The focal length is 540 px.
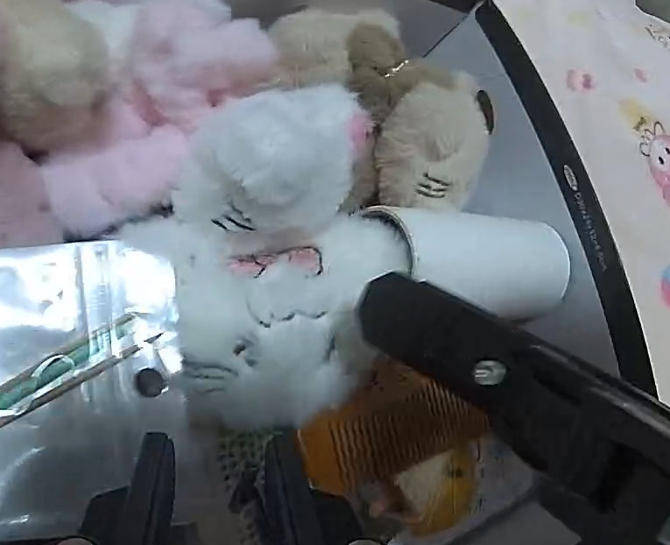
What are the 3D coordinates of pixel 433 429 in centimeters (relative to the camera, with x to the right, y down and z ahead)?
(3.9, 5.8, 19.6)

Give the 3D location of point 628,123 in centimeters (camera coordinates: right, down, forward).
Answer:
(24.9, -12.3, 38.8)

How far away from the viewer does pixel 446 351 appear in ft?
0.363

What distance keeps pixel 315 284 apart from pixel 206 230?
3.4 centimetres

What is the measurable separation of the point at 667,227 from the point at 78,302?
1.363ft

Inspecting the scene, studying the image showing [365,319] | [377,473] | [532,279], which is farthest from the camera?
[532,279]

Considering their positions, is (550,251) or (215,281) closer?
(215,281)

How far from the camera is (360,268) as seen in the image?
0.529 feet

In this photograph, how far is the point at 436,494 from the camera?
0.635 feet

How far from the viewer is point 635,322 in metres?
0.204

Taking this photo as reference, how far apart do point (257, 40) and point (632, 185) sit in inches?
13.37

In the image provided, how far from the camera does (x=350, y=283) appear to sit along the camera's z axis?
0.158 m

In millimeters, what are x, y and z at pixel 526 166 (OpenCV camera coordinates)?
(91, -50, 239)

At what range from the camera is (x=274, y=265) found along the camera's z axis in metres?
0.147

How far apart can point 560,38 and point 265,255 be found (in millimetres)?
383

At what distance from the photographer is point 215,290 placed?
0.137 metres

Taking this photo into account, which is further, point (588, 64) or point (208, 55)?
point (588, 64)

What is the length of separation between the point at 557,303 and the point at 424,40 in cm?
14.1

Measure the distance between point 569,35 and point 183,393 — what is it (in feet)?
1.423

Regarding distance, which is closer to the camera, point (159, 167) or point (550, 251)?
point (159, 167)

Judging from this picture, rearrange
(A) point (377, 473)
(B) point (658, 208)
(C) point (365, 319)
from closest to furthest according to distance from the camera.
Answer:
(C) point (365, 319) → (A) point (377, 473) → (B) point (658, 208)

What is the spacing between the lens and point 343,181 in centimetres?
16.0

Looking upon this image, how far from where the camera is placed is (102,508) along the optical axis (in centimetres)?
8.4
